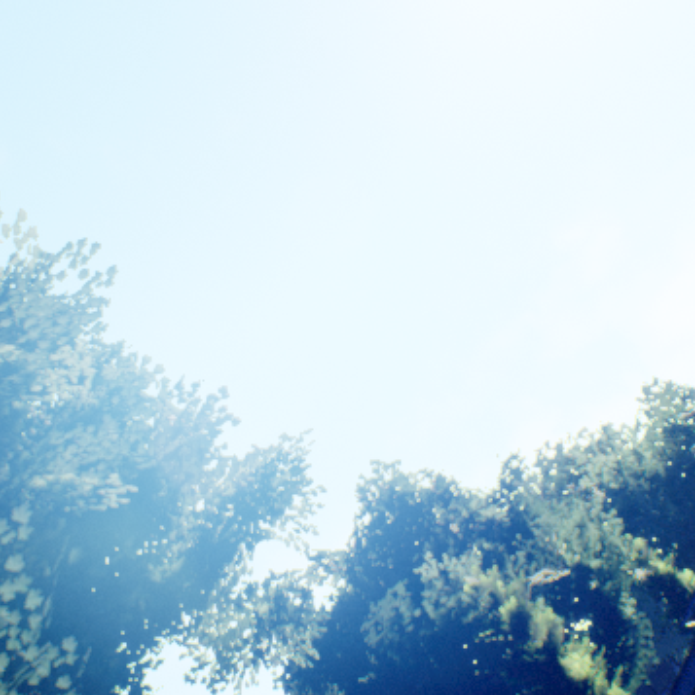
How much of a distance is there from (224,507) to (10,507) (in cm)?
1340

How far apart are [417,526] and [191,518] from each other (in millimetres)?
26567

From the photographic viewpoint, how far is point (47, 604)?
2057 centimetres

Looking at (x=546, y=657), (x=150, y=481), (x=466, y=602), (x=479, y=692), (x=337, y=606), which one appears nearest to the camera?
(x=150, y=481)

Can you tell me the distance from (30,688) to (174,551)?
27.0ft

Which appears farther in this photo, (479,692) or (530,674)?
(479,692)

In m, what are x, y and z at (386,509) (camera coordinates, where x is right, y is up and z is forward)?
(2.73, -12.92, 51.95)

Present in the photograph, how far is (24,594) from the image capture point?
68.6 feet

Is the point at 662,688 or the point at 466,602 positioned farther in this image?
the point at 662,688

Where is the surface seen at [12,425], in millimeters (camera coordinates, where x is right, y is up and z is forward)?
(-12466, -2862, 21934)

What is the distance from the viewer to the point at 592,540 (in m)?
45.0

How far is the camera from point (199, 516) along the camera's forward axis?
105 feet

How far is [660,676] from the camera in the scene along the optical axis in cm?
8106

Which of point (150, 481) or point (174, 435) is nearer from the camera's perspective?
point (150, 481)

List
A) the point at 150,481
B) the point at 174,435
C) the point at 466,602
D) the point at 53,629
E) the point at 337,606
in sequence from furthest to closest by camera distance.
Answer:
the point at 337,606, the point at 466,602, the point at 174,435, the point at 150,481, the point at 53,629

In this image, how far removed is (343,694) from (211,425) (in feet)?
65.6

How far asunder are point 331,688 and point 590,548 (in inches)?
770

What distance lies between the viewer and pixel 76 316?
25027 mm

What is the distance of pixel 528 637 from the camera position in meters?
37.4

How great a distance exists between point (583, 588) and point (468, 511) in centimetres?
925

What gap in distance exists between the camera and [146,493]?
28.2m

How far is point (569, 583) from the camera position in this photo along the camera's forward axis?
151 ft

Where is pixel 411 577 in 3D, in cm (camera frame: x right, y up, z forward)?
(428, -1661, 4737)
